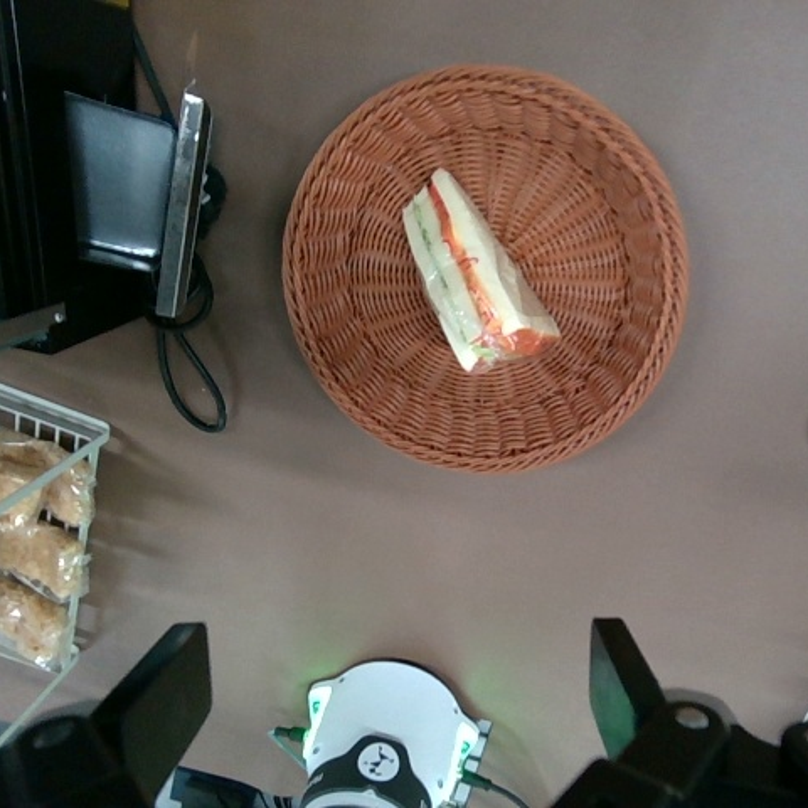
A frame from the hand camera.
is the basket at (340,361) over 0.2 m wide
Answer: Yes
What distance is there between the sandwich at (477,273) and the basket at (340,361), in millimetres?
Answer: 156 mm
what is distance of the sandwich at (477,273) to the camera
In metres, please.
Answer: 0.420 m
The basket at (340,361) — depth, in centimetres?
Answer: 52.0 cm
